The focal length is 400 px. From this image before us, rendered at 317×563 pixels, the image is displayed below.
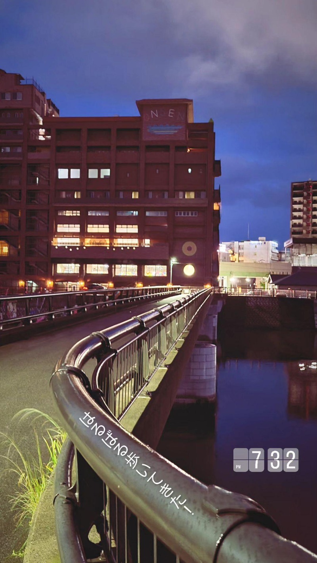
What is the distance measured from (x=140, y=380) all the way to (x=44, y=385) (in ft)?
7.16

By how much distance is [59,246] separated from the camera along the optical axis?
71.4m

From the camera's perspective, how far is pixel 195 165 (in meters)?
71.6

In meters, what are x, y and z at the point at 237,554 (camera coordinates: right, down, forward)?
(0.19, 0.64, 0.93)

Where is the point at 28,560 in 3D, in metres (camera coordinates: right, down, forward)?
(-0.79, 1.69, 2.39)

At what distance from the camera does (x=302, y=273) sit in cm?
7088

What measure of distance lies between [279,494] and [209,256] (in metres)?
55.5

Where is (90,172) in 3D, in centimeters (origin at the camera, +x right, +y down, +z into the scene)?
(-1274, -2053, 7406)

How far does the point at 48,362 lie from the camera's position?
934cm

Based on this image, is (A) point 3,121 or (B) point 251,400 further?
(A) point 3,121

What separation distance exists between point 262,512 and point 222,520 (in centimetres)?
10

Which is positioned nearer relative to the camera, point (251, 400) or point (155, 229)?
point (251, 400)

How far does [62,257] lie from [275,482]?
2370 inches

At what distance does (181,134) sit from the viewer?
7256 cm

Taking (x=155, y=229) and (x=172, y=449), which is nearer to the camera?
(x=172, y=449)

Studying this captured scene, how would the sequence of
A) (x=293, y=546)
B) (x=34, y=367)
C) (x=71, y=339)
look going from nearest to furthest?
(x=293, y=546) → (x=34, y=367) → (x=71, y=339)

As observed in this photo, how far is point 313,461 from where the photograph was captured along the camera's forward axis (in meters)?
18.1

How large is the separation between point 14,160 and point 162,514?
80.2m

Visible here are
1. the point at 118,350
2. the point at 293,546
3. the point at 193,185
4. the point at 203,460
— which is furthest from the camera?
the point at 193,185

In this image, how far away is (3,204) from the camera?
74438mm

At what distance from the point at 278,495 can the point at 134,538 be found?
9.46 m

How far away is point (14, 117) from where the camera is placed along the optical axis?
248 feet

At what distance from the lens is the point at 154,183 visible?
72062 mm
